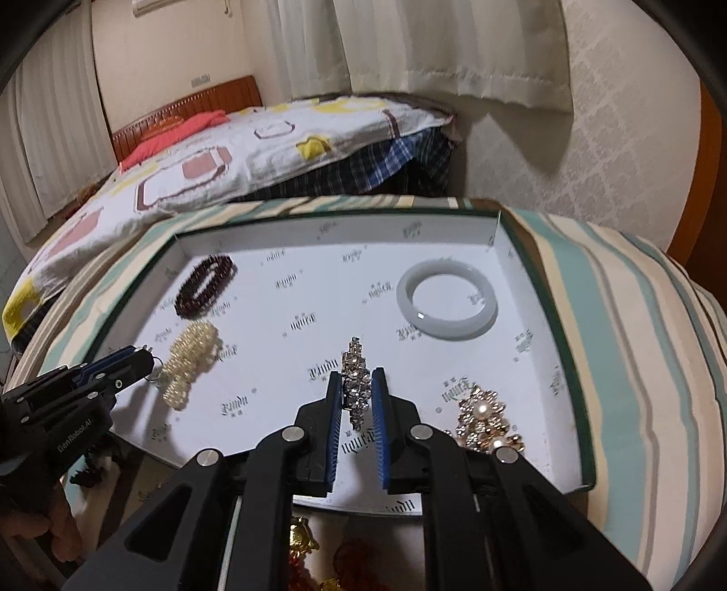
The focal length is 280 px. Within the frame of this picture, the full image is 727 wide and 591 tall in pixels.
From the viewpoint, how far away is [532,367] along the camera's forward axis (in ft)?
0.462

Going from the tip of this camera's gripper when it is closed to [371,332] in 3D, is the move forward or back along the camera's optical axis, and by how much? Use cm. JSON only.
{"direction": "forward", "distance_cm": 4.6}

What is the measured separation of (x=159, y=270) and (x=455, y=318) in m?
0.277

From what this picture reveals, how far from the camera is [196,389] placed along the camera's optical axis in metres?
0.158

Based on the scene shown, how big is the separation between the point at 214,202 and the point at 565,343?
0.626 m

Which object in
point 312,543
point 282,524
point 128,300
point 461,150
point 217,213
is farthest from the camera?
point 461,150

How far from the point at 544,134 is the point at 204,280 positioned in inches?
30.66

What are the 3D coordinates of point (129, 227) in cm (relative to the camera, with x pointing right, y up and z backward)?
(-48.5, 18.1, -43.0)

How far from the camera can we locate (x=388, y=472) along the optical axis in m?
0.064

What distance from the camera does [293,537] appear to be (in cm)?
9.4

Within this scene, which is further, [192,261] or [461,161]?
[461,161]

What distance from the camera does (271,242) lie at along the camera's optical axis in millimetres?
249

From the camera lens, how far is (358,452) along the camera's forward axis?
125 mm

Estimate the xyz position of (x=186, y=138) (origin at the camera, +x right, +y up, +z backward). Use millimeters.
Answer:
(-1135, 1167, -1352)

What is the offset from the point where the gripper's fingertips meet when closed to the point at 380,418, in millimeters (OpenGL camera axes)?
(7, 3, 46)

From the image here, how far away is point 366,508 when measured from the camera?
0.105 meters

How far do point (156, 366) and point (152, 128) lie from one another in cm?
231.4

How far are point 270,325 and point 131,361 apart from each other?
0.105m

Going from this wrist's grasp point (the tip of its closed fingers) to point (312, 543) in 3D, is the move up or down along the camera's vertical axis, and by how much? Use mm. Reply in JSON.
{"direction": "down", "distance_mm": 69}

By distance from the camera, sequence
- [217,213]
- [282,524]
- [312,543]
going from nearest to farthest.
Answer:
[282,524]
[312,543]
[217,213]

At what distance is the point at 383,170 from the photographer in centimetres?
66.6

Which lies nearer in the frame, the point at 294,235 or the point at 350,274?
the point at 350,274

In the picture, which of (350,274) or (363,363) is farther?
(350,274)

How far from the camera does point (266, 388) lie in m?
0.156

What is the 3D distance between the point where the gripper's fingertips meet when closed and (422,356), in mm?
50

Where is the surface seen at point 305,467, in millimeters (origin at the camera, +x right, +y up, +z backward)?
(-14, -42, -67)

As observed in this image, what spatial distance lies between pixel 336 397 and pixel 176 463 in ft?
0.391
